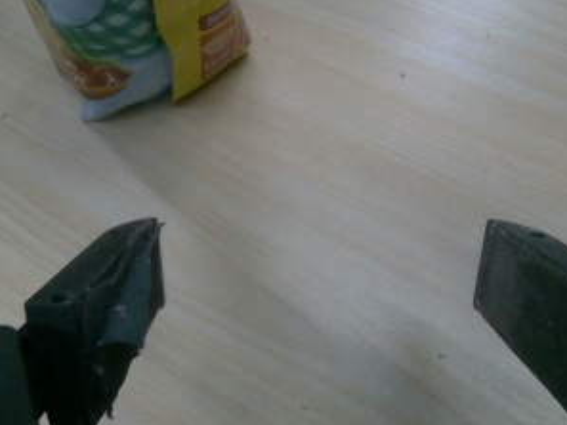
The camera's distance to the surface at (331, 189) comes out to 148 millimetres.
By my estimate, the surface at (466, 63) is 171 millimetres from the camera.
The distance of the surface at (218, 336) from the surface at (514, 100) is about 141 millimetres.
